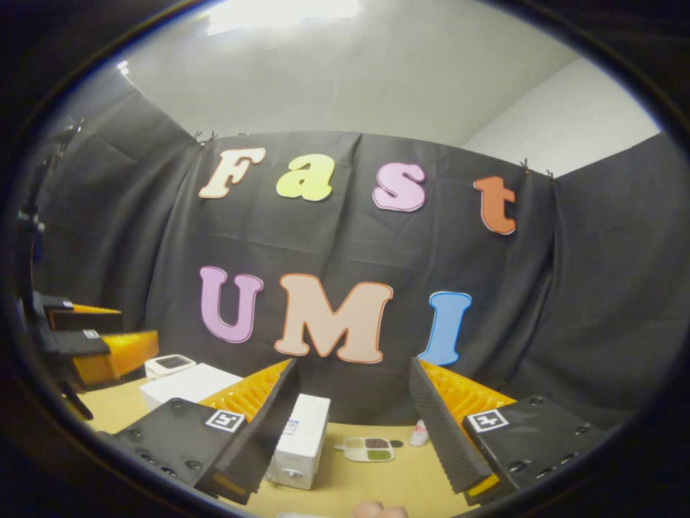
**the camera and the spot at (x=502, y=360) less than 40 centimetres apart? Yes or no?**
No.

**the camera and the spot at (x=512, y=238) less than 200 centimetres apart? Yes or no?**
Yes.

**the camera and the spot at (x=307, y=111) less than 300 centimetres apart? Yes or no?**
Yes.

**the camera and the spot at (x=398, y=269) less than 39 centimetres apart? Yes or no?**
No.

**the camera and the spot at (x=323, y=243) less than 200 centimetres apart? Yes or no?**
Yes.

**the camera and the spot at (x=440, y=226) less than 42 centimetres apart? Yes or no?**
No.

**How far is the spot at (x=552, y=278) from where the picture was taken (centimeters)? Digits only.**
63.5

